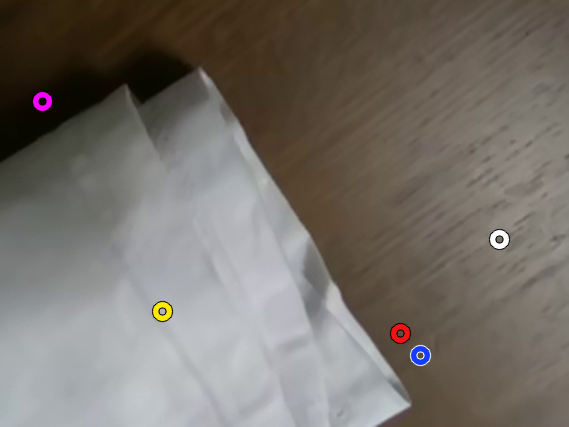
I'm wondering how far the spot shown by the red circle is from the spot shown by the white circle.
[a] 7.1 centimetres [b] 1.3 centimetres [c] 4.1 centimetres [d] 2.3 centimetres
c
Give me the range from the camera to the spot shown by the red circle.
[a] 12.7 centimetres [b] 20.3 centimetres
b
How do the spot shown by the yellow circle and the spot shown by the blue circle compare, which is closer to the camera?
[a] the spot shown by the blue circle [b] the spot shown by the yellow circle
b
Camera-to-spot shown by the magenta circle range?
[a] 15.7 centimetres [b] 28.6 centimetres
a
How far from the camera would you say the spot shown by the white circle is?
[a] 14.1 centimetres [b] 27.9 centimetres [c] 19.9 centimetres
c
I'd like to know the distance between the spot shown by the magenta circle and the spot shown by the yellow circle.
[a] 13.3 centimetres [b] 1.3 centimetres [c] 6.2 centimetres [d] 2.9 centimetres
c
